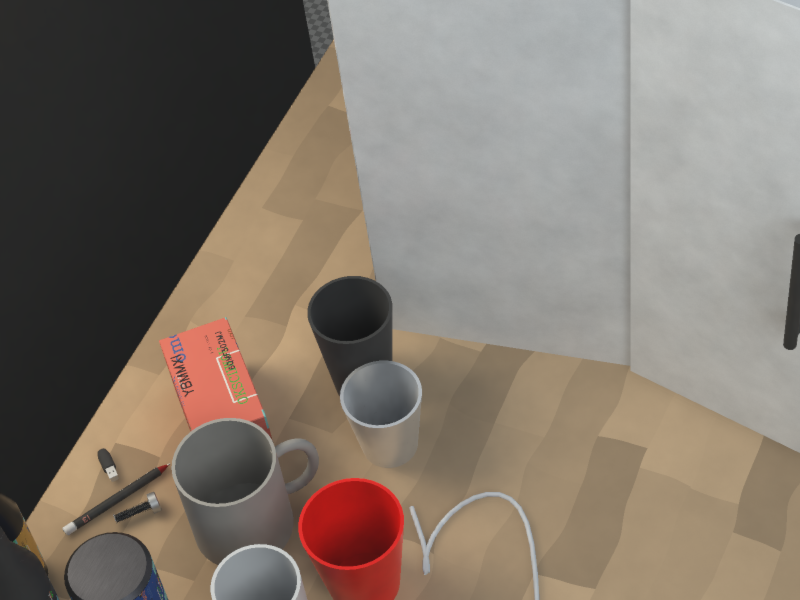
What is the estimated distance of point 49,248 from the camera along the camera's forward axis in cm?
217.2

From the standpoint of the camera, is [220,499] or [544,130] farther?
[220,499]

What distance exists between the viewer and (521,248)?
5.422 ft

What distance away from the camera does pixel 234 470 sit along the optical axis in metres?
1.688

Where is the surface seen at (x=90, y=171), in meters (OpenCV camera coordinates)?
(-0.367, -0.152, 2.211)

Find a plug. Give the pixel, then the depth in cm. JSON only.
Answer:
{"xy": [107, 464], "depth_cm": 172.4}

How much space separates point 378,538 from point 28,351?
71.8 cm

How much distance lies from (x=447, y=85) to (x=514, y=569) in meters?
0.430

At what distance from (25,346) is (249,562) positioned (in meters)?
0.718

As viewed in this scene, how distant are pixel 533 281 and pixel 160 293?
899 millimetres

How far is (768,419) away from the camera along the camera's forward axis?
1.661m

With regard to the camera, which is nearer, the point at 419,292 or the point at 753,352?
the point at 753,352

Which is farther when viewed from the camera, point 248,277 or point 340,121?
point 340,121

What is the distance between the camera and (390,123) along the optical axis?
1565 mm

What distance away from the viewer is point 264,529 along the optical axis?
1.620 metres

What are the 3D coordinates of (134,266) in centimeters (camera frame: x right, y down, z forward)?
(-33.9, -4.3, 238.1)

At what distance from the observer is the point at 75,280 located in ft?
7.380

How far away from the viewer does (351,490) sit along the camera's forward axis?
1.588 metres
